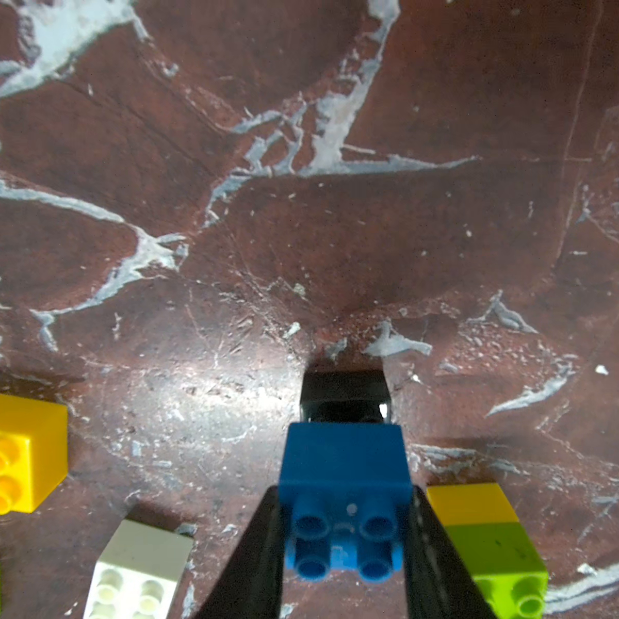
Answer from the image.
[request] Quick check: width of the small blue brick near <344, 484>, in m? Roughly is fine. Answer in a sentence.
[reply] Width-wise, the small blue brick near <344, 484> comes in at 0.03 m.
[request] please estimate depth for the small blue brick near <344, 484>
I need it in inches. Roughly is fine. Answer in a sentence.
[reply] The z-distance from the camera to the small blue brick near <344, 484> is 3 in.
